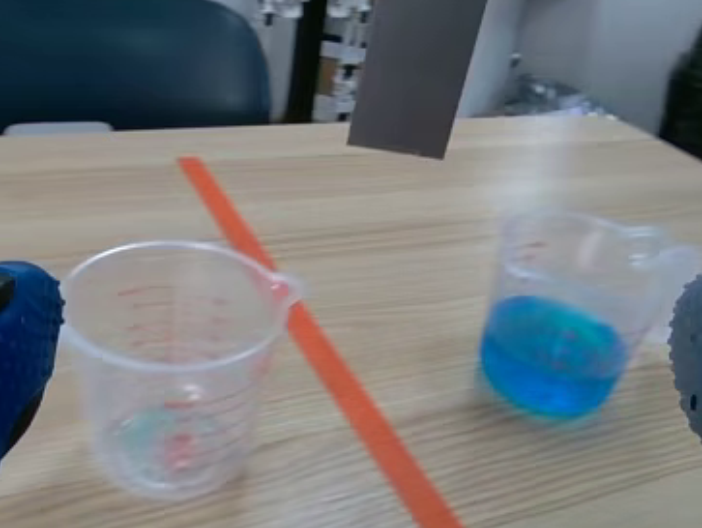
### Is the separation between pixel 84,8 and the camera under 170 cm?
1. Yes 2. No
1.

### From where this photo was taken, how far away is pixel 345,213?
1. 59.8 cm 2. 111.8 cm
1.

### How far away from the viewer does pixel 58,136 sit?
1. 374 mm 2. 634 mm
2.

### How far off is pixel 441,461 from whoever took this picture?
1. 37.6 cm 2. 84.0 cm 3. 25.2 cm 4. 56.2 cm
1.

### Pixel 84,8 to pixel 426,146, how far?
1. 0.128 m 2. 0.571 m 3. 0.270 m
2.

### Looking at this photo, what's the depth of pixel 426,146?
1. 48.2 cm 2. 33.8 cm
2.

